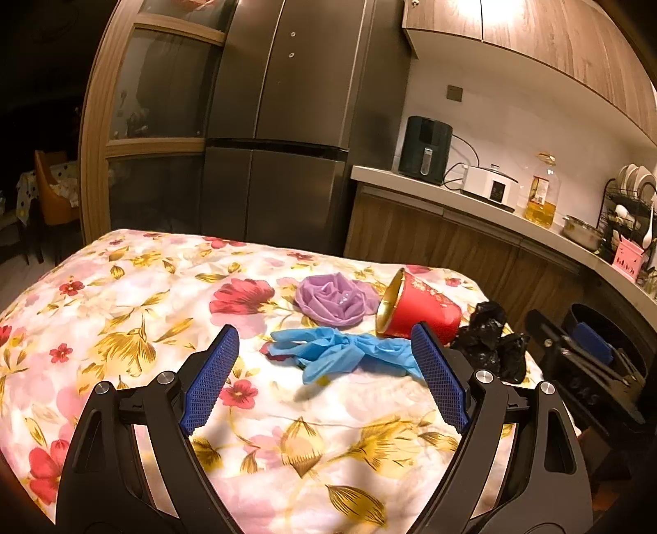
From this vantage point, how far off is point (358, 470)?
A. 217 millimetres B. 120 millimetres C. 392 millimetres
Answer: B
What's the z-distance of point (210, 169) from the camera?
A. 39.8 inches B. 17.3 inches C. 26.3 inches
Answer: A
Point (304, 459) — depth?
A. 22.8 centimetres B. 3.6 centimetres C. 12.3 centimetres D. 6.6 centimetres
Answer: C
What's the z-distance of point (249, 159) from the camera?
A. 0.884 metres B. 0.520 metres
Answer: A
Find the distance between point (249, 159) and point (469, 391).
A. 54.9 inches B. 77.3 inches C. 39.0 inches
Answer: C
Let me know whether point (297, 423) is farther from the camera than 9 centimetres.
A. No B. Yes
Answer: B
